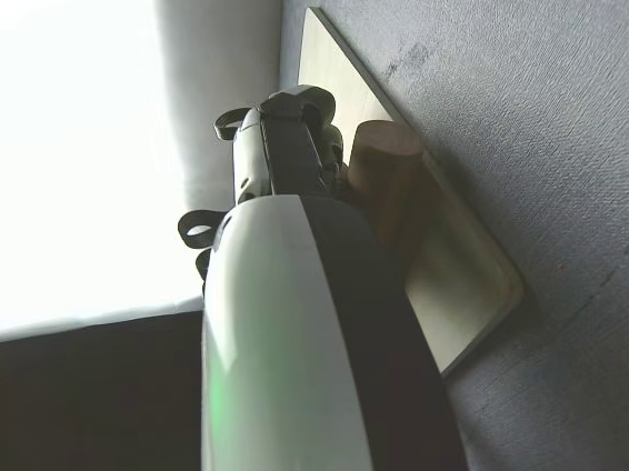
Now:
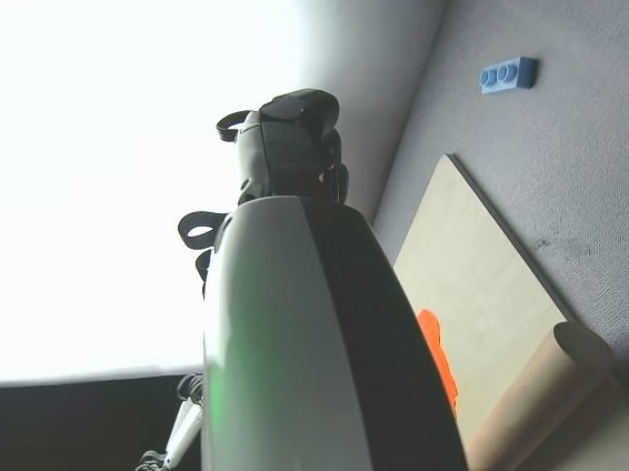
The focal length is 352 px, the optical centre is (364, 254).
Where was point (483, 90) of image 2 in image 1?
out of view
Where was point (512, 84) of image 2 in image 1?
out of view
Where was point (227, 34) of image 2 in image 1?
out of view
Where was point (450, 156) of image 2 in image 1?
[314, 8]
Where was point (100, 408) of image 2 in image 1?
[22, 365]
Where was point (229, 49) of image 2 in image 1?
out of view
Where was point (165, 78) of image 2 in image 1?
out of view
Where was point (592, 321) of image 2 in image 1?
[437, 139]
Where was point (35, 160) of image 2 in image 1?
out of view
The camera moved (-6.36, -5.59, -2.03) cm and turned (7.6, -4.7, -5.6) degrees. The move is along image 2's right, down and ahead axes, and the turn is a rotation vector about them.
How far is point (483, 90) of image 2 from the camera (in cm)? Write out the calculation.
In image 1: out of view, so can't triangulate
Depth ≈ 22.0 cm
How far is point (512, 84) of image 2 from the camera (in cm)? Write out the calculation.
In image 1: out of view, so can't triangulate
Depth ≈ 19.6 cm
